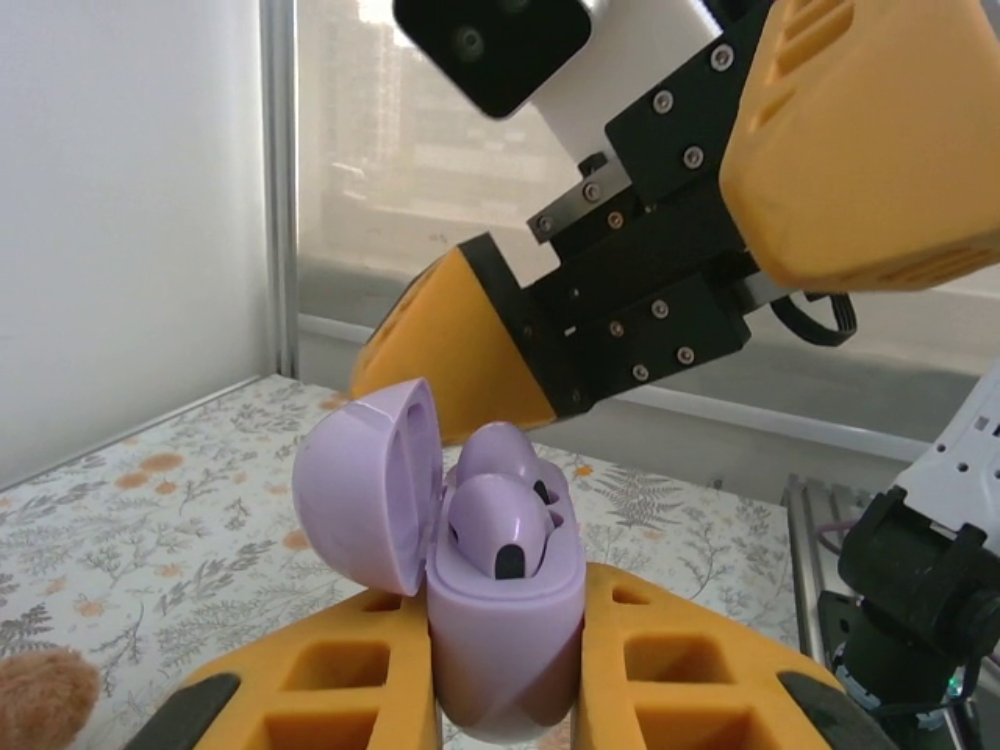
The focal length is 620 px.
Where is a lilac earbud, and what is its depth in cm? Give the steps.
Position in the image: (502, 524)
Edge pixels: (450, 508), (545, 542)
Size in the image = sqrt((545 - 450)^2 + (542 - 508)^2) = 101 px
Actual size ≈ 1.3 cm
Distance = focal length * actual size / size in the image = 620 * 1.3 / 101 = 8.0 cm
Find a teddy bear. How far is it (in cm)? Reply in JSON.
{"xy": [50, 688], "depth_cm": 32.5}
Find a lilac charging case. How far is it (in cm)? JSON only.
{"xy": [372, 492], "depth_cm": 7.1}
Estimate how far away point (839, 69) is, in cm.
6.9
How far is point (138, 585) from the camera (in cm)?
47.9
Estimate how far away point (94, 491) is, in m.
0.588
